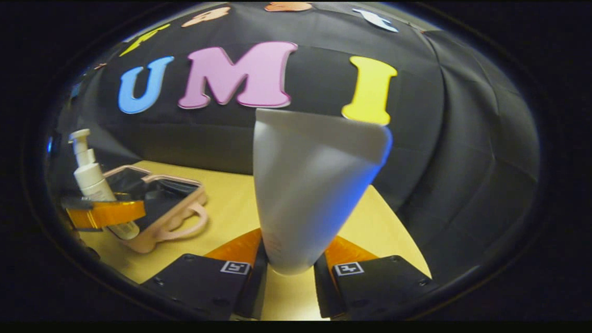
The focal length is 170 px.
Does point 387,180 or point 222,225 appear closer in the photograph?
point 222,225

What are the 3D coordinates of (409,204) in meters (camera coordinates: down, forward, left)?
(0.198, 0.624, -0.532)

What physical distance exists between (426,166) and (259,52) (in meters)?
0.80

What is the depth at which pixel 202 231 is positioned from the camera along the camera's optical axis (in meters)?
0.29

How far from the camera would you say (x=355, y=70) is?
1.336ft

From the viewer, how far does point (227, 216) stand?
360mm

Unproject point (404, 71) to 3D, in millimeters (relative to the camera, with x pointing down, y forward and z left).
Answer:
(-378, 399, -387)

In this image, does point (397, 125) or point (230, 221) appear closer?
point (230, 221)

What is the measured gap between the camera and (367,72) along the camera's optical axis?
0.41 m

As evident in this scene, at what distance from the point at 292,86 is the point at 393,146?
16.17 inches

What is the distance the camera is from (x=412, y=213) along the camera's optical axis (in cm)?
59.4

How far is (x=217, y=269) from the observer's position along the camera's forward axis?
0.06m

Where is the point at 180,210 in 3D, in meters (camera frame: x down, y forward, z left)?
(0.106, 0.273, 0.241)

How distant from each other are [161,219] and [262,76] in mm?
477

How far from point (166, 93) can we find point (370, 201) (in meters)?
0.82

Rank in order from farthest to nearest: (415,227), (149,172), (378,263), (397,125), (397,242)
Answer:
(415,227)
(397,125)
(149,172)
(397,242)
(378,263)

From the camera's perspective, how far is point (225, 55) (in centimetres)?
37.1

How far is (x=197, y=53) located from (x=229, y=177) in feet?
1.71

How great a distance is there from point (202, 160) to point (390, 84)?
0.73 metres

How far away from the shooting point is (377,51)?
0.38m

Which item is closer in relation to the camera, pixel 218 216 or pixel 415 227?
pixel 218 216

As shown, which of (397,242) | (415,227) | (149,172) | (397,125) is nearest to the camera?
(397,242)

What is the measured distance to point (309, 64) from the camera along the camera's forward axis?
0.40 m
